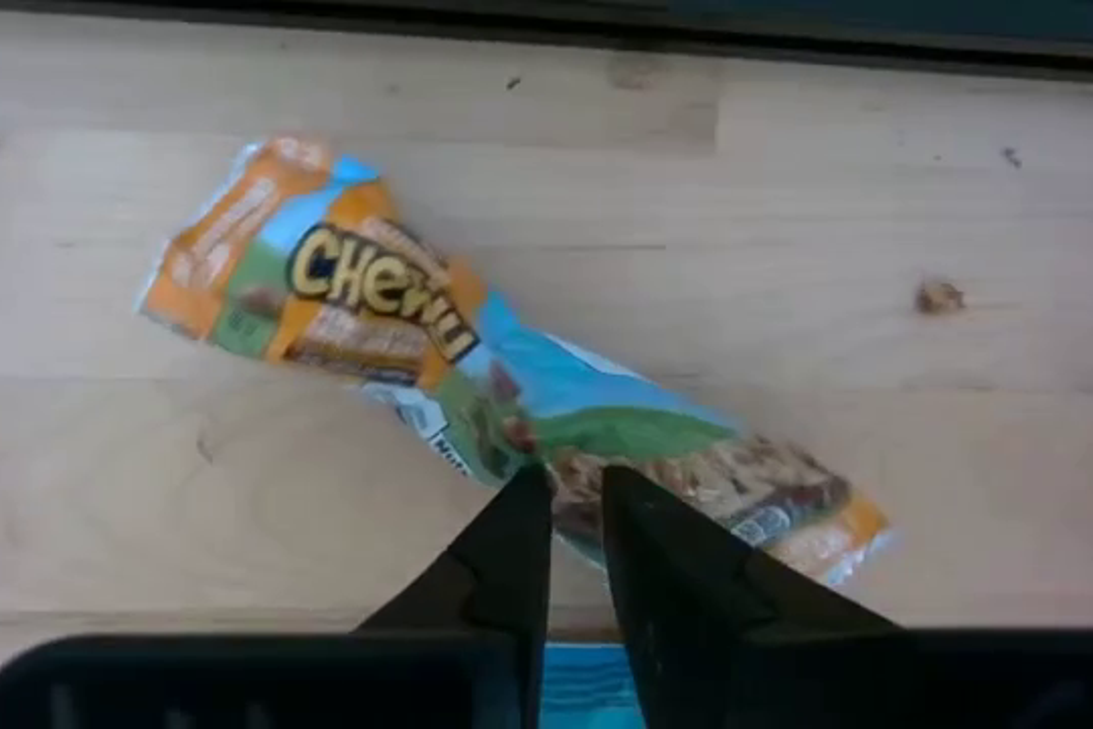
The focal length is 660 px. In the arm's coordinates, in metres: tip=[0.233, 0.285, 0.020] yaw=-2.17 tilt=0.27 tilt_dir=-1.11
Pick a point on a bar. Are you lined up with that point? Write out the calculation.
Bar: at (505, 385)
Where the gripper would land: (562, 475)
Offset right in the picture: about -0.010 m
Offset up in the picture: about 0.016 m
Picture right, in the arm's axes = (cos(yaw), sin(yaw)) = (cos(-2.17), sin(-2.17)) = (-0.564, -0.826)
Picture up, in the arm's axes = (-sin(yaw), cos(yaw)) = (0.826, -0.564)
Move = offset right * picture right + offset up * picture up = -0.010 * (-0.564, -0.826) + 0.016 * (0.826, -0.564) = (0.019, -0.001) m
Goal = tip + move = (0.233, 0.285) + (0.019, -0.001) = (0.252, 0.284) m
Distance to move = sqrt(0.019^2 + (-0.001)^2) = 0.019 m
Lined up (within 0.02 m)? 0.019 < 0.02, so yes
